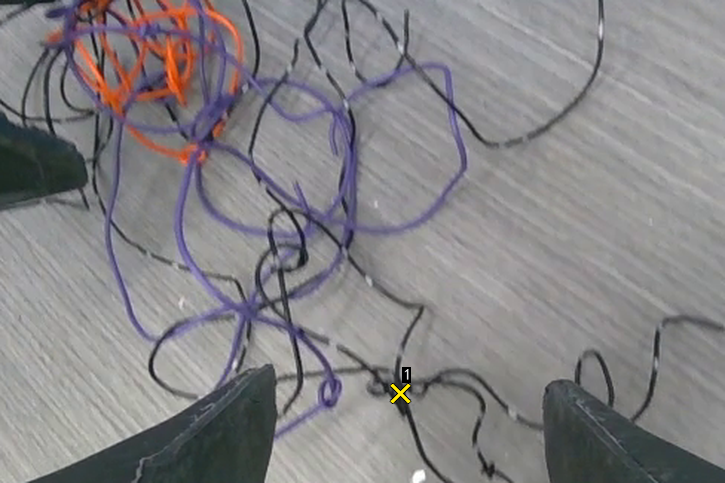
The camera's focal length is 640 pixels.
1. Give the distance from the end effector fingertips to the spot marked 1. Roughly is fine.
0.07 m
